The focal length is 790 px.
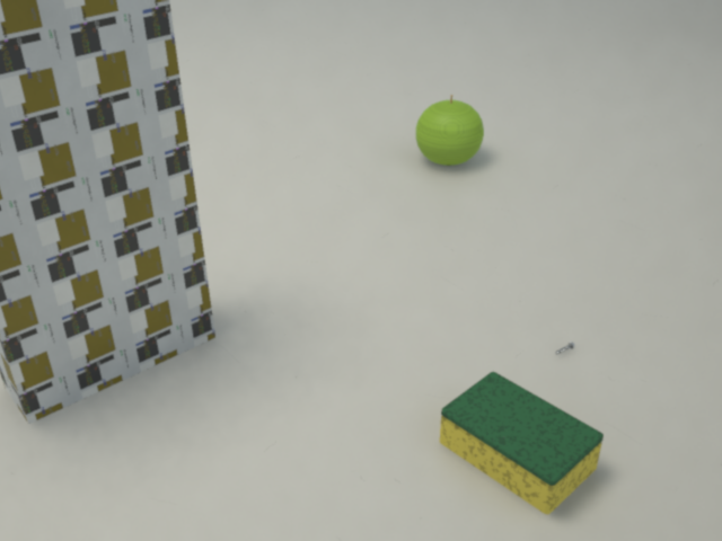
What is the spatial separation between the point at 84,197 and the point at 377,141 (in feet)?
1.805

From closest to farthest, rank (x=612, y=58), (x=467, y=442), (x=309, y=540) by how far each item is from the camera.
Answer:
1. (x=309, y=540)
2. (x=467, y=442)
3. (x=612, y=58)

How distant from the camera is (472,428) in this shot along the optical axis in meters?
0.549

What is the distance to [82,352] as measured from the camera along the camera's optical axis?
60.5cm

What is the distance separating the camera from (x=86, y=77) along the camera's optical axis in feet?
1.690

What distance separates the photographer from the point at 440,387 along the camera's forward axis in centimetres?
63.6

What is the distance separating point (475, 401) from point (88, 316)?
0.977 ft

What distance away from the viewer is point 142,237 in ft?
1.957

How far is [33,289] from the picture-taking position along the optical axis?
0.554m

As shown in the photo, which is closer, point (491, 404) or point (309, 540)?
point (309, 540)

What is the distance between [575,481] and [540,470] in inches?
1.53

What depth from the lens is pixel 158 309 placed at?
0.636 meters

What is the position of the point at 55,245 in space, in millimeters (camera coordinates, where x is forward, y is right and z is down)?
(551, -218, -18)

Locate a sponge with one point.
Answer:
[520, 441]

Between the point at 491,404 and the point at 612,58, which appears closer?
the point at 491,404

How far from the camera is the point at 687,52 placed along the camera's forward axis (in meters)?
1.320

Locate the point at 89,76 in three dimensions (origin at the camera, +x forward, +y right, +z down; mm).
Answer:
(516, -181, -130)

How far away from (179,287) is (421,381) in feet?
0.694
